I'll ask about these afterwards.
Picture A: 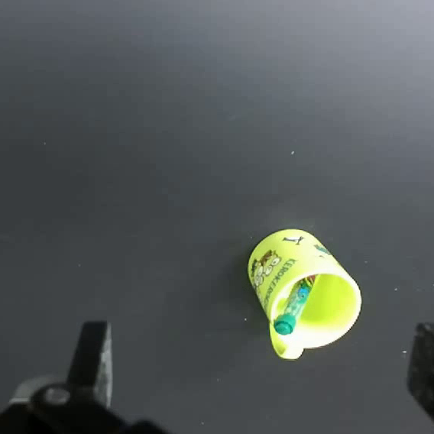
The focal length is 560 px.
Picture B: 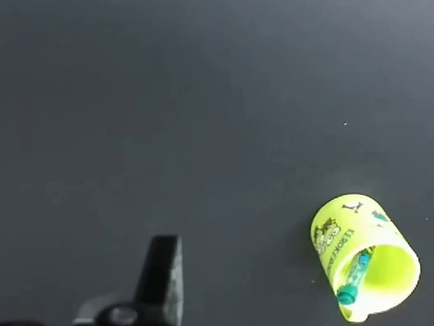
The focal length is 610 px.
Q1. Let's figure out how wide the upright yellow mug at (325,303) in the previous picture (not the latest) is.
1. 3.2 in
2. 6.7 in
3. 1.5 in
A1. 1

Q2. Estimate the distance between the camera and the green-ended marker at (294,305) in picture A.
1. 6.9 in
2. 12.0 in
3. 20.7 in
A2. 3

